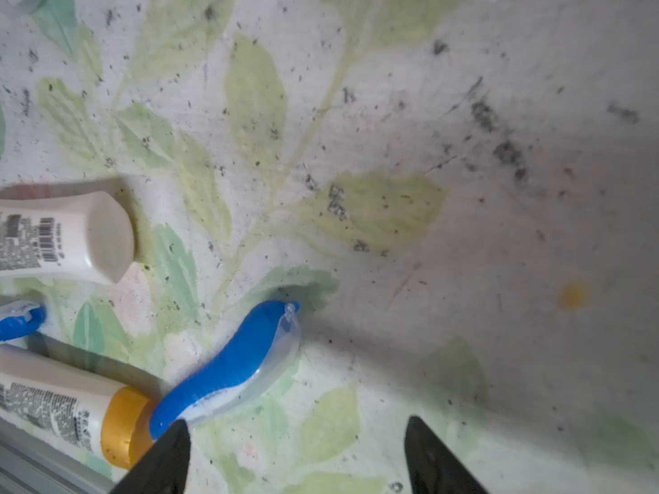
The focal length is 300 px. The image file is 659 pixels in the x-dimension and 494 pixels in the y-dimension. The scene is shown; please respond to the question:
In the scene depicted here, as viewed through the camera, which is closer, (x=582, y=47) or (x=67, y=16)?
(x=582, y=47)

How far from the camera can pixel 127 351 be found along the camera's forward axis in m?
0.155

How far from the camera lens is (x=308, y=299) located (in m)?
0.123

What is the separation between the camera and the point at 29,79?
141mm

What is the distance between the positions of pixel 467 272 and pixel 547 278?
2.2 centimetres

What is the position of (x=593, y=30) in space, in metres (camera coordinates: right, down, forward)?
(0.069, -0.054, 0.091)

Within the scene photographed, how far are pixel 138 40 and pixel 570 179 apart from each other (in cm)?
16.5

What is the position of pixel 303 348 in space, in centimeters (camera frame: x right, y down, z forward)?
(-1.2, 4.1, 12.7)

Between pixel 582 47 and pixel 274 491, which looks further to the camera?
pixel 274 491

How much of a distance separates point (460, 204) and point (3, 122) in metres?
0.233

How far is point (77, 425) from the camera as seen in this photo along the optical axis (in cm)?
13.9

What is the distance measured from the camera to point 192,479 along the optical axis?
0.158 metres

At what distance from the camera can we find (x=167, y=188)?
0.131 m

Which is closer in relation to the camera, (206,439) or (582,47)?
(582,47)

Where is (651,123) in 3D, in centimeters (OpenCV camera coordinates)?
(8.4, -3.0, 9.2)

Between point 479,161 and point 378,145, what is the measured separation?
3.2cm

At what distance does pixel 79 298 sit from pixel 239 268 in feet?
0.365

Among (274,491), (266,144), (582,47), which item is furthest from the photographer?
(274,491)

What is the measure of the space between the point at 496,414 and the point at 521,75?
104mm

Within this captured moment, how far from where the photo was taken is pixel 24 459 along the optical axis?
201 mm

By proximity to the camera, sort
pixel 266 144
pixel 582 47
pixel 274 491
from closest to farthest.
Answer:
pixel 582 47
pixel 266 144
pixel 274 491

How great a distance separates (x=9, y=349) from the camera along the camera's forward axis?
16.2 centimetres

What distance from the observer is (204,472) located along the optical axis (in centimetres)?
15.7
